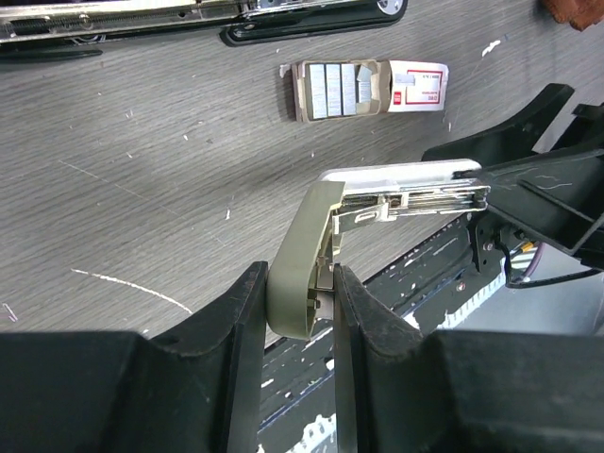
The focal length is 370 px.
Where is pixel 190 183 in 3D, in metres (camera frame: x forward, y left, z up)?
(0.236, 0.071, 0.028)

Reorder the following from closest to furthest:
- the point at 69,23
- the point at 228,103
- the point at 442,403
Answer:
the point at 442,403 < the point at 69,23 < the point at 228,103

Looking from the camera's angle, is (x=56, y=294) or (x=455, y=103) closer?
(x=56, y=294)

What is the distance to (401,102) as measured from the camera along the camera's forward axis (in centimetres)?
29.9

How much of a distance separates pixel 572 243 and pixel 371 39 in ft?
0.660

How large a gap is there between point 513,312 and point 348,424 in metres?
0.517

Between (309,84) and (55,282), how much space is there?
0.663ft

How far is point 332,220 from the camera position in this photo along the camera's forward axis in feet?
0.587

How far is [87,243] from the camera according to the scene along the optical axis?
213 mm

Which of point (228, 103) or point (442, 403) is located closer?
point (442, 403)

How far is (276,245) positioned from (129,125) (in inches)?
5.04

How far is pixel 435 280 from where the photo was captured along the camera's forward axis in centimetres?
39.3

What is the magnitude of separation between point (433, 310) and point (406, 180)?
234 millimetres

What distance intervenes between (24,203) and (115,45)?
97 millimetres

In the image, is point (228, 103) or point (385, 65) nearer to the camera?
point (228, 103)

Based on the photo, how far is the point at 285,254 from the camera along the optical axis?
5.56 inches

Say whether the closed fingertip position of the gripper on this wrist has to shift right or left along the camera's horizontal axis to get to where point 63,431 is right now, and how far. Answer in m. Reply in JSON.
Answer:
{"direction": "left", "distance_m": 0.017}

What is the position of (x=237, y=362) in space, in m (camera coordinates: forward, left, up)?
(0.070, 0.012, -0.026)

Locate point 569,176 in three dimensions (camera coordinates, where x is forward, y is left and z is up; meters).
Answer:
(0.219, -0.160, 0.031)

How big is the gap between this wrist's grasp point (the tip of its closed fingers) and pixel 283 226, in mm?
133

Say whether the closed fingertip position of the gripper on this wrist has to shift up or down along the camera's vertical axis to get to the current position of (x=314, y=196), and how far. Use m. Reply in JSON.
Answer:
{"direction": "up", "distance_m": 0.033}

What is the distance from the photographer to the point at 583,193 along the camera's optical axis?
0.726ft

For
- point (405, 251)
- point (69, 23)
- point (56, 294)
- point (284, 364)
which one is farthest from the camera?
point (405, 251)

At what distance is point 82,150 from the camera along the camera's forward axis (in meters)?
0.201

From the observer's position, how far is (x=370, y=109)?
29.4 cm

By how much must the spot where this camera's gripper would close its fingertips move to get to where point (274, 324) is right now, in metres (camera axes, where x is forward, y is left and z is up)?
(-0.021, 0.007, -0.016)

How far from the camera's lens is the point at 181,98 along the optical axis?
0.223 m
